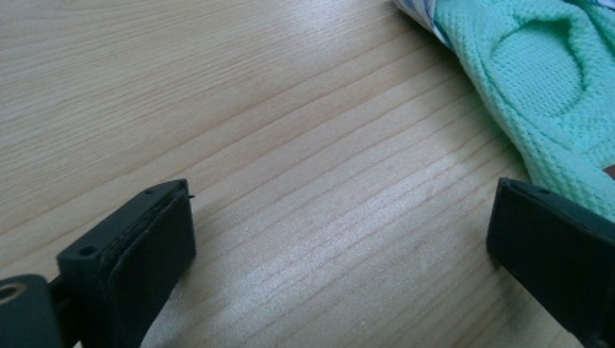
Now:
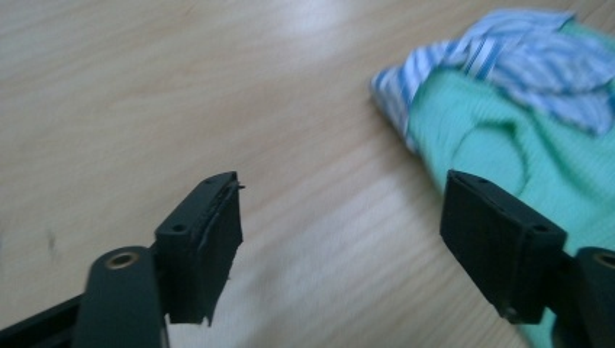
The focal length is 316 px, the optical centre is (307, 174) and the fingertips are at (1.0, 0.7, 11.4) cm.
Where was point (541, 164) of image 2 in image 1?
[602, 73]
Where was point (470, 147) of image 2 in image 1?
[513, 49]
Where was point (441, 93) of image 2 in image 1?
out of view
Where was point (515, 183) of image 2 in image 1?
[569, 91]
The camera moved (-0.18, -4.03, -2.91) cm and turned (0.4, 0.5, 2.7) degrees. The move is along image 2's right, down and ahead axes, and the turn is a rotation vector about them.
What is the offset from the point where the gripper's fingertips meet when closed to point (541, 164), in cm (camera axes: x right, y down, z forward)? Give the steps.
In image 1: (602, 73)
Lens distortion: small
With the camera's turn undone = (602, 73) rotated by (-0.4, -0.5, -2.7) degrees = (591, 63)
Shift in y = 63 − 164 = -101 px
Pixels from centre = 63 − 174 = -111 px
Depth = (focal length × move down − pixels from centre × move ahead) / shift = (316 × (-4.03) − (-111) × (-2.91)) / (-101) = (-1273.48 − 323.01) / (-101) = -1596.49 / (-101) = 15.8 cm
Right of the camera ≈ 11.9 cm
Down from the camera ≈ -0.5 cm
From the fingertips = (right, down, depth) − fingertips = (11.9, -0.5, 15.8) − (1.0, 0.7, 11.4) = (10.9, -1.2, 4.4) cm
If I closed now, would that point be between the fingertips? no
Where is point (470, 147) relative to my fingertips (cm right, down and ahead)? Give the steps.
In image 1: (513, 49)
Lens distortion: small
With the camera's turn undone = (513, 49) rotated by (-0.4, -0.5, -2.7) degrees = (503, 43)
Shift in y = 43 − 147 = -104 px
Pixels from centre = 43 − 174 = -131 px
Depth = (focal length × move down − pixels from centre × move ahead) / shift = (316 × (-4.03) − (-131) × (-2.91)) / (-104) = (-1273.48 − 381.21) / (-104) = -1654.69 / (-104) = 15.9 cm
Right of the camera = (x − centre x) × depth / focal length = (470 − 307) × 15.9 / 316 = 8.2 cm
Down from the camera = (y − centre y) × depth / focal length = (147 − 174) × 15.9 / 316 = -1.4 cm
From the fingertips = (right, down, depth) − fingertips = (8.2, -1.4, 15.9) − (1.0, 0.7, 11.4) = (7.2, -2.1, 4.5) cm
If I closed now, would that point be between the fingertips? no
